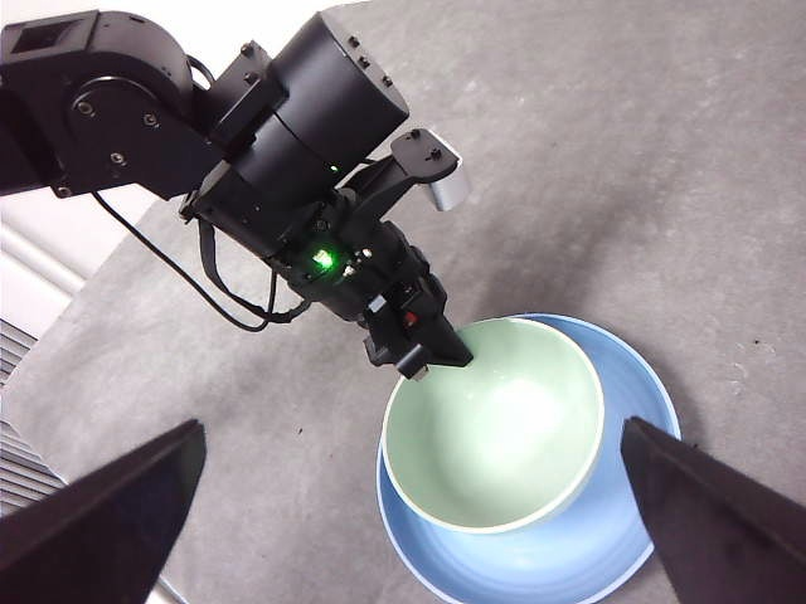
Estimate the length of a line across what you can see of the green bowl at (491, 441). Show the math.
Real span ≈ 13.6 cm
Opposite edges: (409, 505), (585, 356)
Span in pixels = √((585 - 409)² + (505 - 356)²) = 231 px
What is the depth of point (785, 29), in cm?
50.2
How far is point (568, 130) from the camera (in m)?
0.55
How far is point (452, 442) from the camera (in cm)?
38.2
